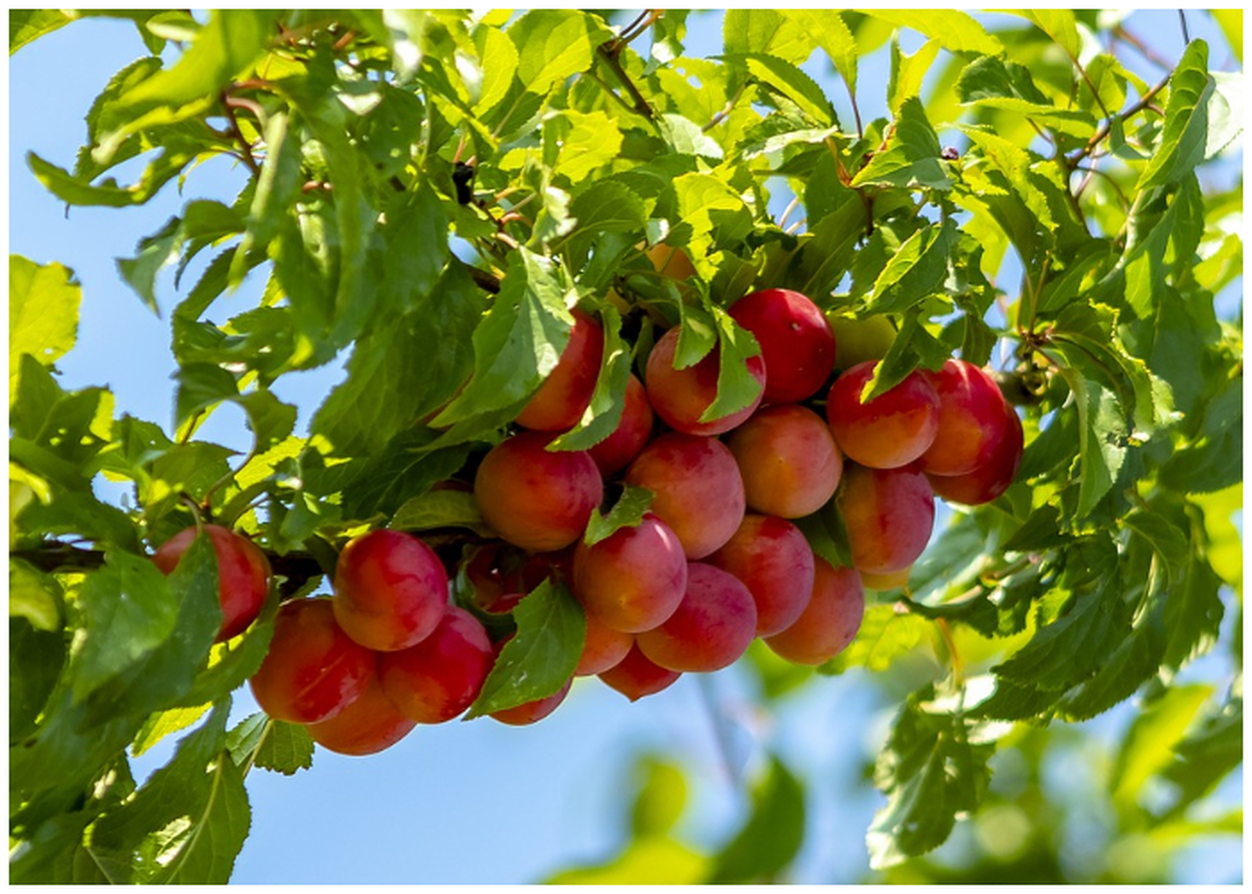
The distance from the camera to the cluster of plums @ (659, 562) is 0.544m.
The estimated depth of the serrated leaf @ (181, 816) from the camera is 0.553m.
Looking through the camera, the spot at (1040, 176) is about 0.608m away.
